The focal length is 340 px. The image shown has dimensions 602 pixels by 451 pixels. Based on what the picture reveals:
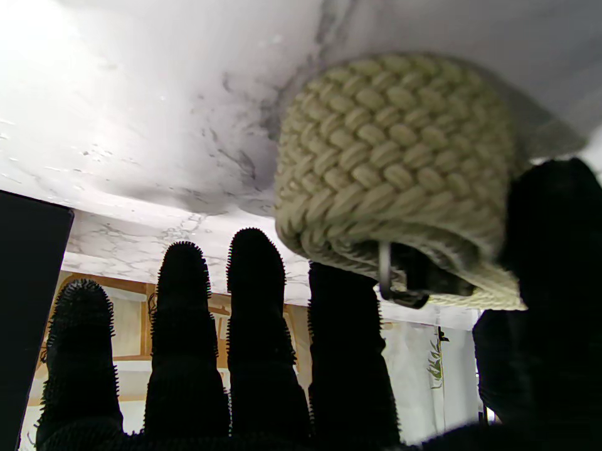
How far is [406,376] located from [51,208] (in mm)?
1277

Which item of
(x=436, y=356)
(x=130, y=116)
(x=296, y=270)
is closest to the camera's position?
(x=130, y=116)

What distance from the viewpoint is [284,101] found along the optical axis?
7.9 cm

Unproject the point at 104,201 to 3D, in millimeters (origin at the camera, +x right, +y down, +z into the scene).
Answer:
(-91, -11, 149)

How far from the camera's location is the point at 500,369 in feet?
0.538

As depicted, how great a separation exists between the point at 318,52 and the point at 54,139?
0.285 ft

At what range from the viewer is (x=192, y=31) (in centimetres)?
6.1

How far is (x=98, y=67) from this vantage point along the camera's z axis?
0.070 m

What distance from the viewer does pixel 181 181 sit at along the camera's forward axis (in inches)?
4.93

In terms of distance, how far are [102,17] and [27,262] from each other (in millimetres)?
139

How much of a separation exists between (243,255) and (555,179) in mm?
77

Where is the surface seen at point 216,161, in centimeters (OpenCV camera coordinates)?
(-2.8, -2.1, 10.9)

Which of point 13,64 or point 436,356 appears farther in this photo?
point 436,356

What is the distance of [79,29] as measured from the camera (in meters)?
0.060

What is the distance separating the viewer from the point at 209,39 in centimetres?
6.2

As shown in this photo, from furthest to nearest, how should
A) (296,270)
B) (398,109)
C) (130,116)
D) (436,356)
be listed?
(436,356)
(296,270)
(130,116)
(398,109)

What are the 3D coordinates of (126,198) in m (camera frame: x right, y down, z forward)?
(-0.077, -0.012, 0.144)

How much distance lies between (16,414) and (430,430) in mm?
1332

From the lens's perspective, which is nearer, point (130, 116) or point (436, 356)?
point (130, 116)

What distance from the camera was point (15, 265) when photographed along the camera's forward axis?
0.142 m

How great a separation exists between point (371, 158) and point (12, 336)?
17.1cm

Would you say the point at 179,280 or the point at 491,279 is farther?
the point at 179,280

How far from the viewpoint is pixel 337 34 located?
0.062 m
